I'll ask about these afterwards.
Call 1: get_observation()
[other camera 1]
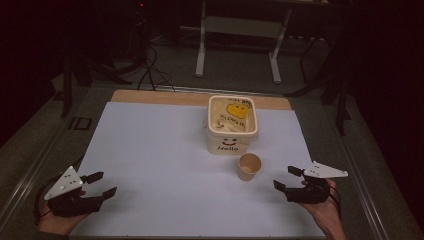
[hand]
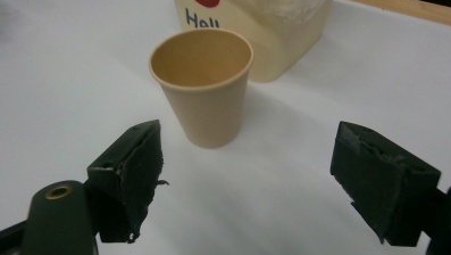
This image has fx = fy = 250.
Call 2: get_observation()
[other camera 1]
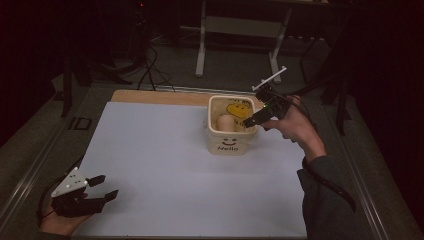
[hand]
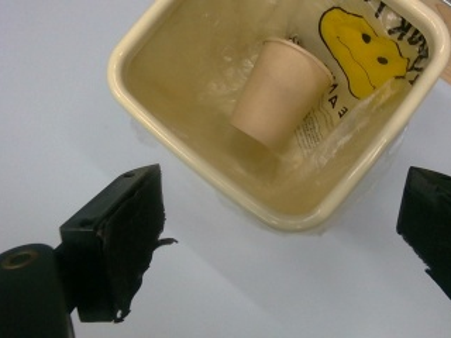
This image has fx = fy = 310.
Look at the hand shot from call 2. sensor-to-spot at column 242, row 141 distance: 31 centimetres.
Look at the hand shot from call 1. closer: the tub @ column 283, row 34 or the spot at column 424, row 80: The tub @ column 283, row 34.
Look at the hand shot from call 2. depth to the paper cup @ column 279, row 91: 25 centimetres.
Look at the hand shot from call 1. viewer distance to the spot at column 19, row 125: 26 centimetres.
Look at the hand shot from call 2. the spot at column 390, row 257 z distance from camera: 29 centimetres.
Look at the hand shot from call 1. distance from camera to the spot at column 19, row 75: 31 centimetres.
